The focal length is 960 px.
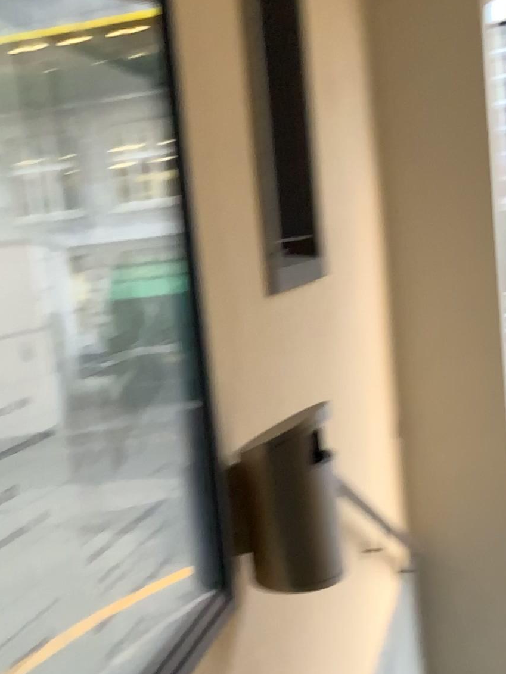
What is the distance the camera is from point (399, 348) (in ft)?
13.5

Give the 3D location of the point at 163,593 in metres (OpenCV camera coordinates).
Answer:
(-0.13, 0.37, 1.38)

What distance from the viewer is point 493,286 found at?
3.99m

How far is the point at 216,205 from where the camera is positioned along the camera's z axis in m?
1.99

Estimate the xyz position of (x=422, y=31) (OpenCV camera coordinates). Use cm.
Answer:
(68, -124, 397)

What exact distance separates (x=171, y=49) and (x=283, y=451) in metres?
0.73

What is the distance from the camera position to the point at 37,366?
1034 millimetres

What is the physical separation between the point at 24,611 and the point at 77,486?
0.19 metres

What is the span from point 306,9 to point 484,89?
4.25 feet

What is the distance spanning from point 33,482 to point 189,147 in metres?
0.96

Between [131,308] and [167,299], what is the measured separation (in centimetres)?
16

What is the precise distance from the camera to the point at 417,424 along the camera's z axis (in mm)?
4137

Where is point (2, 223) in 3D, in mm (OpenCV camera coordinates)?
(-263, -119, 991)

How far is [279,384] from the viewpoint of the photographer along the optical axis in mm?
2638

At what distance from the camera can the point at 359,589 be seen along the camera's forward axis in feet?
9.27

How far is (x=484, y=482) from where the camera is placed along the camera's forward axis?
4121mm

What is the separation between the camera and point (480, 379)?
13.3 feet
